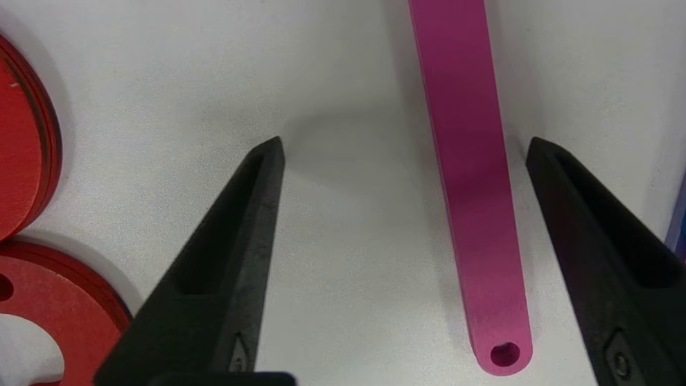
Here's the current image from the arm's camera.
Need depth of the point at [336, 51] from the camera. 0.117 metres
Can you tell if the point at [111, 293] is closer to the camera than the point at [382, 66]? (yes/no) No
Could you estimate how far the single pink bar located at [468, 153] is from the camera? 0.116 metres
